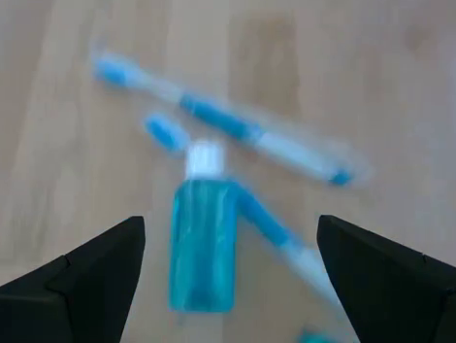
The estimate for the length of the blue bottle at (x=203, y=235) is 98 mm.
